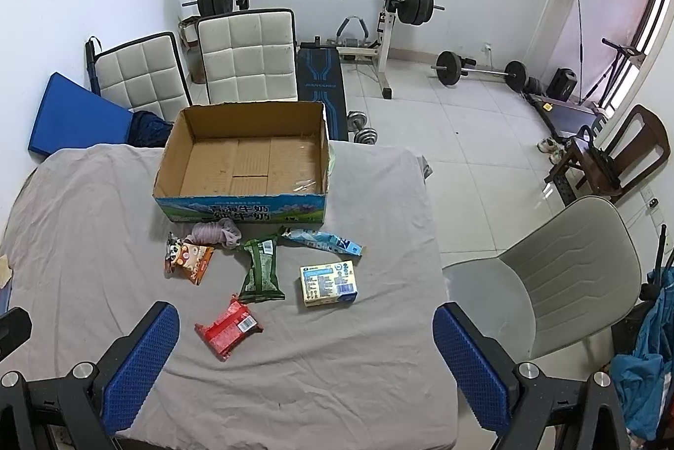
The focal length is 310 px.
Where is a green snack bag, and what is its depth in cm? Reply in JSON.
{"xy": [259, 286], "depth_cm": 41.2}
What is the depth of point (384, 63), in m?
1.66
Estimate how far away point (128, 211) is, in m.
0.50
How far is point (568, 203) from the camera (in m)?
1.24
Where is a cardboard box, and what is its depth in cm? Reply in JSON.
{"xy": [240, 161], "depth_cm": 56.2}
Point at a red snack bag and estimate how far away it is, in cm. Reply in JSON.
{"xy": [235, 324], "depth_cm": 38.5}
